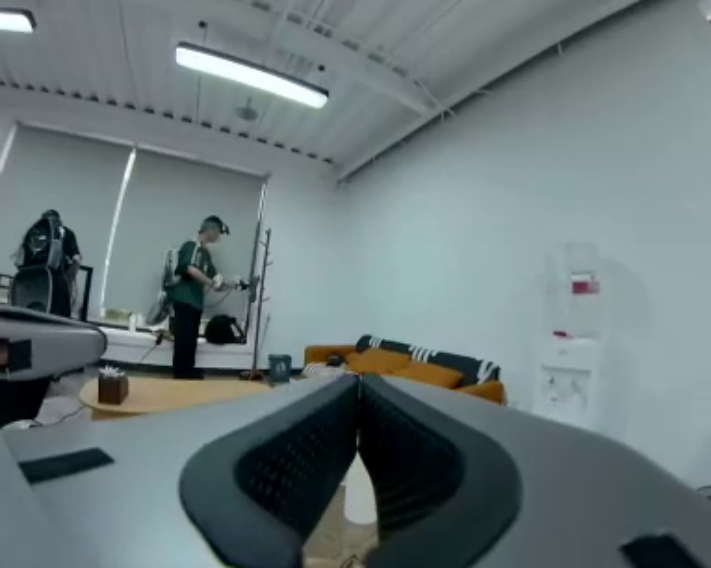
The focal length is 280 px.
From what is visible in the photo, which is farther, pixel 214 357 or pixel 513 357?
pixel 214 357

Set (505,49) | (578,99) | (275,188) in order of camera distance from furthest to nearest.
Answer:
(275,188), (505,49), (578,99)

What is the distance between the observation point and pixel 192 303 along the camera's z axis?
2.662m

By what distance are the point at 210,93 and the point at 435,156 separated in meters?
2.453

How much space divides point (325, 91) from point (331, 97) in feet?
2.024

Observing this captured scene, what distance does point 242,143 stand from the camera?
3.278 m

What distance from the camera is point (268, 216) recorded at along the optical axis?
3.523m

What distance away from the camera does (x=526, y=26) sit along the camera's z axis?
1.279 metres

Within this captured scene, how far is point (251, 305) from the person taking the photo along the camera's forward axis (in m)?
3.496

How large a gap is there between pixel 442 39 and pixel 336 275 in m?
2.971

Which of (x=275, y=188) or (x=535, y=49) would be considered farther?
(x=275, y=188)

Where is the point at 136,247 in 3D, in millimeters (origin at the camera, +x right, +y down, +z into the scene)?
(-2675, -357, 2894)

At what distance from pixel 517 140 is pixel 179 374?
380.8cm

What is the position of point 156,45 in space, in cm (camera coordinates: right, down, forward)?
(-177.9, -200.1, 158.5)

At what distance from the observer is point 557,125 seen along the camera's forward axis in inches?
54.21

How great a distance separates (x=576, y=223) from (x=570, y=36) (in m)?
1.372

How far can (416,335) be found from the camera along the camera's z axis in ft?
8.039

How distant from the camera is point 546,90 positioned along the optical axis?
55.22 inches

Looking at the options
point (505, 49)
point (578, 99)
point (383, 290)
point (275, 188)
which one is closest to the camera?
point (578, 99)

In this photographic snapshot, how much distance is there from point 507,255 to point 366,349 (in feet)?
5.606

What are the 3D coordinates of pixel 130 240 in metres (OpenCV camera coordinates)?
(-2.742, -0.442, 2.853)

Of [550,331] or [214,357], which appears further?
[214,357]

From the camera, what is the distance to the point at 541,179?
4.973ft
